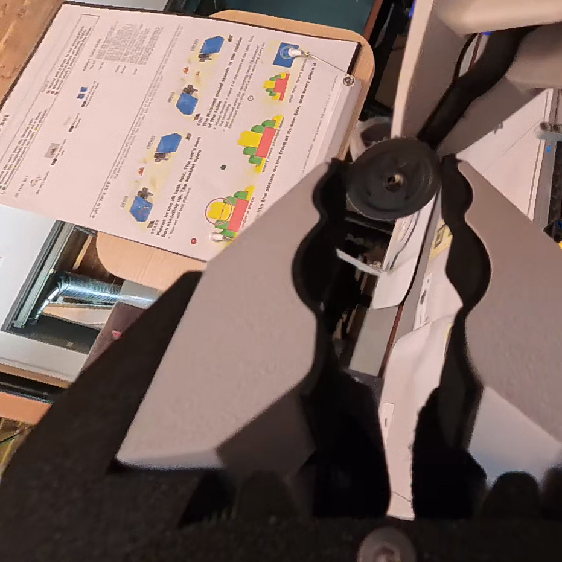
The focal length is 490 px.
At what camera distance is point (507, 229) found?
96mm

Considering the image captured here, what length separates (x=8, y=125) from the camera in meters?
0.687

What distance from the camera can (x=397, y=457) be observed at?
36.4cm

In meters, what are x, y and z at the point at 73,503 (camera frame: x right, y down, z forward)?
(-0.023, 0.025, 0.069)

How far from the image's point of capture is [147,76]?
616mm

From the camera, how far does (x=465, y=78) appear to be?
5.13 inches

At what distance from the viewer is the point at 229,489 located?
7.1 cm

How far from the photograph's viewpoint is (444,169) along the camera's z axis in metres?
0.123

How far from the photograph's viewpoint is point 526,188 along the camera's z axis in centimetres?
28.6

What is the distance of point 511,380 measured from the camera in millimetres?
69

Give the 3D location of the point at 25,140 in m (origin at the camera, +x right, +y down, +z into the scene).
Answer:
(-0.295, -0.179, 0.669)

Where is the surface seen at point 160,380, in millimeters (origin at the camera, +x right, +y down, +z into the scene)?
(-16, 14, 82)
